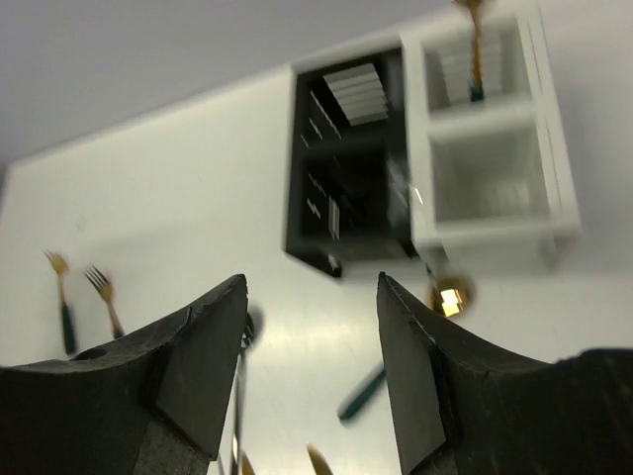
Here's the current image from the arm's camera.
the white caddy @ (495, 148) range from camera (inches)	12.1
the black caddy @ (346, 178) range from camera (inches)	14.0
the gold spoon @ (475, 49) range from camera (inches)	12.8
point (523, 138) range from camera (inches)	11.6
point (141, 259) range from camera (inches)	22.7
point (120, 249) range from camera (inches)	23.7
